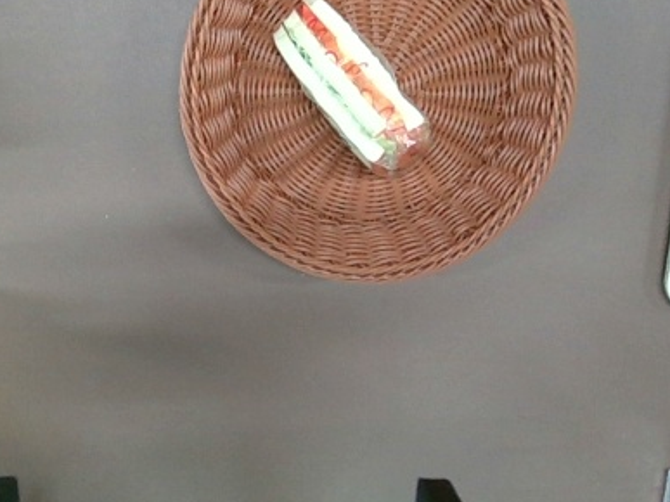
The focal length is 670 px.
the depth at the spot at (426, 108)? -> Roughly 21.7 in.
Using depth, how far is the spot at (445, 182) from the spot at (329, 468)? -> Roughly 11.8 in.
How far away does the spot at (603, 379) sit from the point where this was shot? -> Roughly 25.6 in.
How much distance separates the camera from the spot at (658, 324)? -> Roughly 25.2 in.
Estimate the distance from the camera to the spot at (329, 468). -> Roughly 25.8 in.
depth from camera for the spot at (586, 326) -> Roughly 25.0 in.
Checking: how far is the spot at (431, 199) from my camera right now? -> Roughly 22.6 in.
